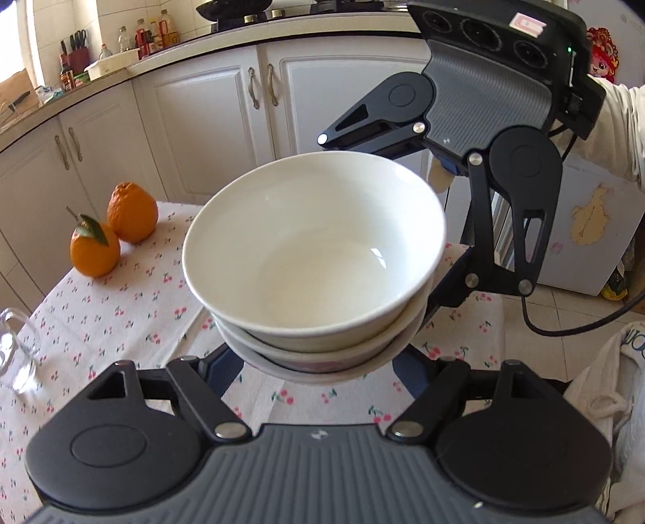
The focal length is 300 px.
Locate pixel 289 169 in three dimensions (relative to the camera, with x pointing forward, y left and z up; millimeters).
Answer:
(146, 15, 52)

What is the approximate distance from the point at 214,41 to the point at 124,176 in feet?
2.234

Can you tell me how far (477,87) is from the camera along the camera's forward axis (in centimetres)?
12.6

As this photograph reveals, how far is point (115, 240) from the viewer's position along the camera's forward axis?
1.132ft

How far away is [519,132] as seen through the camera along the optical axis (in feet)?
0.377

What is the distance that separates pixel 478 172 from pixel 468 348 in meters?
0.172

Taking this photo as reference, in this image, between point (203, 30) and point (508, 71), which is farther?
point (203, 30)

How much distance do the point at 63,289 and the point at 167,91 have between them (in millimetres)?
920

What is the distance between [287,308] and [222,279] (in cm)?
3.1

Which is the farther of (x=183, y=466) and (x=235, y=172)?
(x=235, y=172)

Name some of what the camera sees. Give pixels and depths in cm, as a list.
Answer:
- cherry-print tablecloth (120, 315): 29.6 cm

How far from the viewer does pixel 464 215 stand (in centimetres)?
89.7

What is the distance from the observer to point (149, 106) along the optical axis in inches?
37.68

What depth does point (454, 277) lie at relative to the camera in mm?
133

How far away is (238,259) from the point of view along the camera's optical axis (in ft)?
0.429

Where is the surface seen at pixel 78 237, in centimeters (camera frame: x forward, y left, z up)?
(29.9, 31.7, 4.4)

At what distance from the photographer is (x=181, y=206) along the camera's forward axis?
462 millimetres

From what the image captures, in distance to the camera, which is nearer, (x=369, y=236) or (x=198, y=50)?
(x=369, y=236)
